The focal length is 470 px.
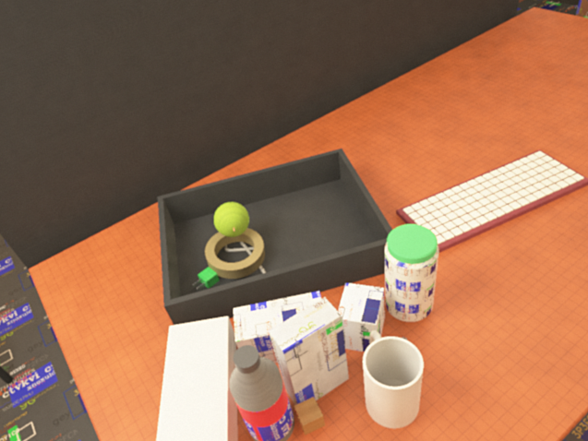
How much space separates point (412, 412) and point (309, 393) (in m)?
0.139

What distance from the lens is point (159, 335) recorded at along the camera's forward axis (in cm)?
79.6

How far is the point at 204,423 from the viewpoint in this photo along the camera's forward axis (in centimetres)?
60.6

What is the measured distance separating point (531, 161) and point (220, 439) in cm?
81.2

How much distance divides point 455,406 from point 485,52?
3.706ft

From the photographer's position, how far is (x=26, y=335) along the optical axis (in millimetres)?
1920

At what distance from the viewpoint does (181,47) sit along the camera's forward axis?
1006mm

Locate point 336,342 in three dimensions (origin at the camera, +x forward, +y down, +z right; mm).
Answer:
(613, 161, 56)

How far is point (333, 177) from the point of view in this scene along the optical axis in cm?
103.5

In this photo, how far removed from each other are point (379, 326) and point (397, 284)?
2.73 inches

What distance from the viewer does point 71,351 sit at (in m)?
0.795

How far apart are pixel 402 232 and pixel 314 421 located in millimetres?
290

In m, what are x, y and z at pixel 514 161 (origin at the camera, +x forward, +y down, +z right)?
(0.987, -0.123, 0.463)

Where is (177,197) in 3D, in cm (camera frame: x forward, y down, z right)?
(96.7, -4.7, -23.9)

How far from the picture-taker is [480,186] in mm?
939

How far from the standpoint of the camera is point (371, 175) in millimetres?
1042

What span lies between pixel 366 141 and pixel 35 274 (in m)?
0.791

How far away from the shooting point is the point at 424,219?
2.944ft
